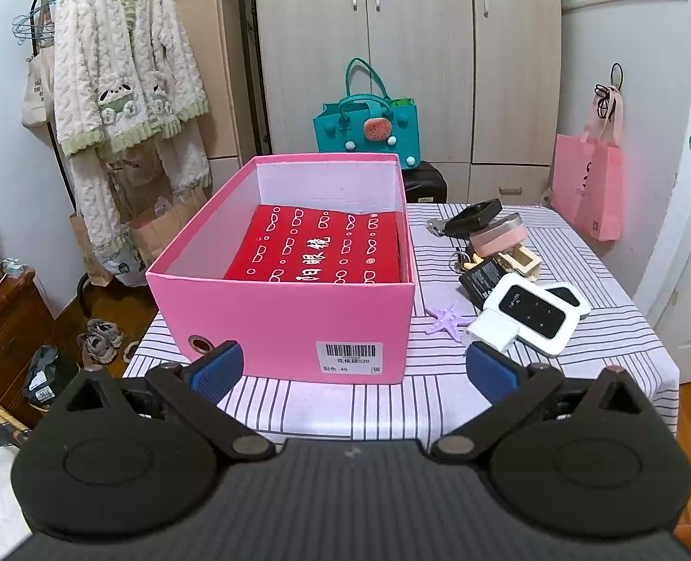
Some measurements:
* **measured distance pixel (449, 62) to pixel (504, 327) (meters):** 1.033
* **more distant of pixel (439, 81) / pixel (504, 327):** pixel (439, 81)
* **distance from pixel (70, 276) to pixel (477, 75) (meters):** 1.931
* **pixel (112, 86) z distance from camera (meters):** 0.726
